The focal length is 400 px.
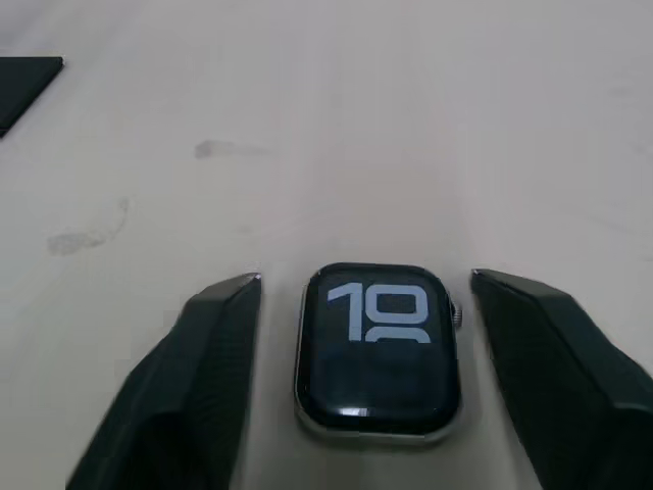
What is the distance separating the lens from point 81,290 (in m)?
0.109

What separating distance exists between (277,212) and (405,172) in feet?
0.142

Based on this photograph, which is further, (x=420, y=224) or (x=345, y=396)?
(x=420, y=224)

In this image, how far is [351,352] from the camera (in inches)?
3.33

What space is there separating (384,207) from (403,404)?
60 mm

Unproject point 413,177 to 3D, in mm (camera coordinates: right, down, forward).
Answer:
(28, -22, 128)

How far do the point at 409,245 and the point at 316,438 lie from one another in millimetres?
55

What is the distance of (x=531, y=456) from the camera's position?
0.255 feet

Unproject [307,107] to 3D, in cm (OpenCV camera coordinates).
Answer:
(-0.7, -5.2, 15.1)

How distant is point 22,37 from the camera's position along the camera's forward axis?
0.200 metres

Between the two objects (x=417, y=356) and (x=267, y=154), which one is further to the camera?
(x=267, y=154)

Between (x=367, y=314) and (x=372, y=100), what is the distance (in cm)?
9.4

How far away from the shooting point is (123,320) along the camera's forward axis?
102 mm

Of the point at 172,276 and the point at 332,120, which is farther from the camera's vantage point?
the point at 332,120

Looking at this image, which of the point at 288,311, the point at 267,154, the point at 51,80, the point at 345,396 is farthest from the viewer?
the point at 51,80

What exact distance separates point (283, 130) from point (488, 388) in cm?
10.5

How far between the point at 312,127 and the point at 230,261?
6.2 cm

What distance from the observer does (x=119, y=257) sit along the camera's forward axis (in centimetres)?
11.5

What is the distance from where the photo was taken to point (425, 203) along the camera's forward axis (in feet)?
0.398

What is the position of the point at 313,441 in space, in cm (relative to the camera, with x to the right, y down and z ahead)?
(-0.3, 4.1, 8.6)

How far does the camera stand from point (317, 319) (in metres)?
0.090

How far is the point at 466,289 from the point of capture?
103 mm

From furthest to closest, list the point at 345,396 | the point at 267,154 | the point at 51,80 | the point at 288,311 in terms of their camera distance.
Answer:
the point at 51,80
the point at 267,154
the point at 288,311
the point at 345,396
